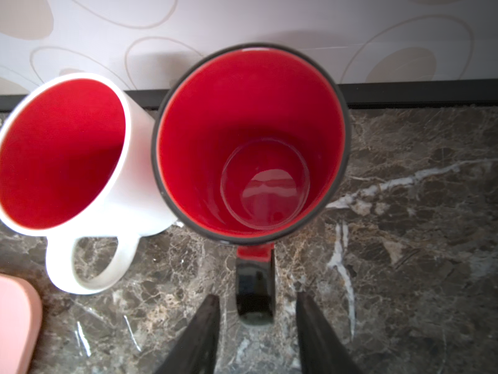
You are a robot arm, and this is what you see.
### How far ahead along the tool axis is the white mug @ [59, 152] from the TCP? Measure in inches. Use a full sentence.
Counting only the direction the gripper points, the white mug @ [59, 152] is ahead of the jaw tips by 2.8 inches.

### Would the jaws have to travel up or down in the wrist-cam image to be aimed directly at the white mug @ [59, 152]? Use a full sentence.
In my own camera frame, to point at the white mug @ [59, 152] I have to go up.

